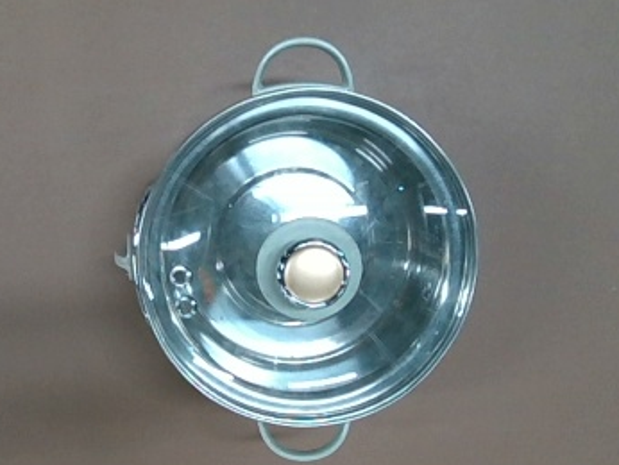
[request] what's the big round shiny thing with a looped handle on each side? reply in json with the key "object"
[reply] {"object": "pot with a glass lid"}
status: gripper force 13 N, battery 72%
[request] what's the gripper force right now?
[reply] the gripper force is 13 N.
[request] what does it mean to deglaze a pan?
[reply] loosening browned bits with liquid
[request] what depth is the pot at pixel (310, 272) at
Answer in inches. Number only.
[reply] 17.5
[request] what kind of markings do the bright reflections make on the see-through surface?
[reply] white streaks and curved highlights
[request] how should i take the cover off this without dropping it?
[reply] grip the center knob and lift straight up
